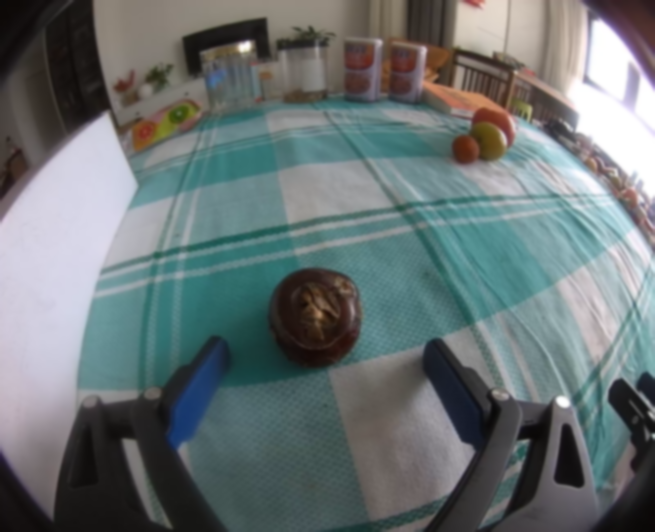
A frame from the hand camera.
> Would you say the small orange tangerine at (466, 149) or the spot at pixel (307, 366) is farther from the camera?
small orange tangerine at (466, 149)
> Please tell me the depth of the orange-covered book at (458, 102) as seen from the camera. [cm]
34
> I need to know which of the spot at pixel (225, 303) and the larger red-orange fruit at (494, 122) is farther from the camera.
larger red-orange fruit at (494, 122)
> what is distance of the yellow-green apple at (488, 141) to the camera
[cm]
22
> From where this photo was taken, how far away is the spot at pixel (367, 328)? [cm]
12
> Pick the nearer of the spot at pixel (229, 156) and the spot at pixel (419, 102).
spot at pixel (229, 156)
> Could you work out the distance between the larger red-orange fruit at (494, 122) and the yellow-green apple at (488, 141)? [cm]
6
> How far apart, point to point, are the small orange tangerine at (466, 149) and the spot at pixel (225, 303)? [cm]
26
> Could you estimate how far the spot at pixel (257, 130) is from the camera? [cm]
28
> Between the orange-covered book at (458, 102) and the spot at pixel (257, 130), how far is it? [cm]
36
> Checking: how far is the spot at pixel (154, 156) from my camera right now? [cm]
26
